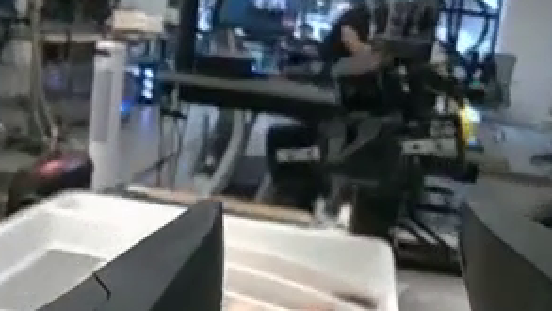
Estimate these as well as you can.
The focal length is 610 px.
Comparing the spot at pixel x=259, y=6 and the spot at pixel x=549, y=17, the smaller distance from the camera belongs to the spot at pixel x=259, y=6.
The image puts the spot at pixel x=0, y=151 at a depth of 424 centimeters.
The camera sees the spot at pixel x=447, y=274 at a depth of 75 centimeters.
The camera is separated from the spot at pixel x=108, y=110 by 346 centimeters.
Measured in 3D, the distance from the spot at pixel x=447, y=274 to the spot at pixel x=407, y=80 is 28 centimeters.
Relative to the camera, the spot at pixel x=63, y=17 sits at a depth of 468 centimeters.
The vector from the spot at pixel x=63, y=17 to the spot at pixel x=0, y=151 has a length of 115 centimeters.
